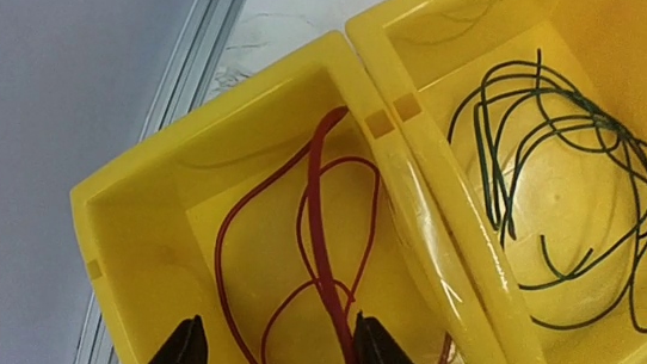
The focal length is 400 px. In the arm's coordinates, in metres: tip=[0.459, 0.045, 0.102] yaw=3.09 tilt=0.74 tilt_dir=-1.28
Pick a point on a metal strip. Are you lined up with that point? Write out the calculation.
Metal strip: at (201, 42)
Going straight down, the gripper lands at: (337, 289)
Error right in the image ~ -0.096 m
Error up in the image ~ 0.159 m
Image right, in the arm's axes = (cos(yaw), sin(yaw)) = (cos(3.09), sin(3.09)) = (-0.999, 0.052)
Image up, in the arm's axes = (-sin(yaw), cos(yaw)) = (-0.052, -0.999)
Move = error right * image right + error up * image up = -0.096 * (-0.999, 0.052) + 0.159 * (-0.052, -0.999) = (0.088, -0.164) m
New position = tip + move = (0.459, 0.045) + (0.088, -0.164) = (0.547, -0.119) m
Distance to move = sqrt(0.088**2 + (-0.164)**2) = 0.186 m
Lined up (within 0.02 m)? 0.186 >= 0.02, so no
